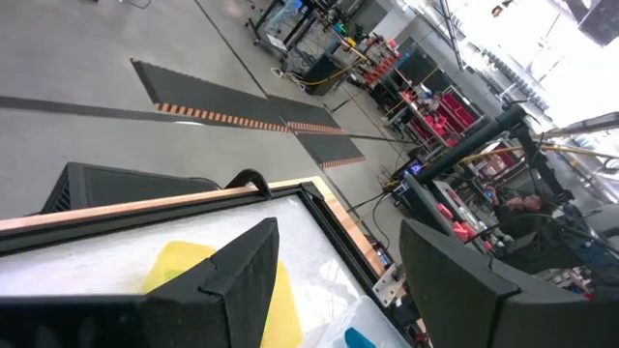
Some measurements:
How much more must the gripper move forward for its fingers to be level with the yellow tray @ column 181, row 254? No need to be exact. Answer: roughly 0.23 m
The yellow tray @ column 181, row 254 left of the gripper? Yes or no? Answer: yes
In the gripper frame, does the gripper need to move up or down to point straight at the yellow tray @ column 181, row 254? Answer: down
